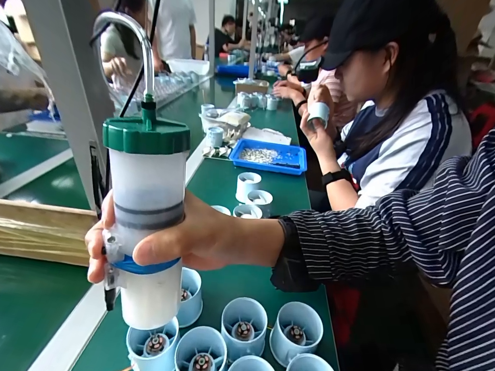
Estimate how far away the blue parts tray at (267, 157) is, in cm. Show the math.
Edge pixels: (231, 151), (307, 162)
Physical size ~ 23.2 cm
Apparent size = sqrt((307 - 231)**2 + (162 - 151)**2) = 77 px
Focal length ~ 240 px
Depth = focal length * physical size / apparent size = 240 * 23.2 / 77 = 72.3 cm
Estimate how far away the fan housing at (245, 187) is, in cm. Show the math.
Edge pixels: (244, 172), (244, 203)
Physical size ~ 6.9 cm
Apparent size = 203 - 172 = 31 px
Depth = focal length * physical size / apparent size = 240 * 6.9 / 31 = 53.4 cm
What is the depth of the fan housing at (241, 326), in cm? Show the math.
Edge pixels: (244, 297), (244, 356)
Physical size ~ 7.0 cm
Apparent size = 356 - 297 = 59 px
Depth = focal length * physical size / apparent size = 240 * 7.0 / 59 = 28.5 cm
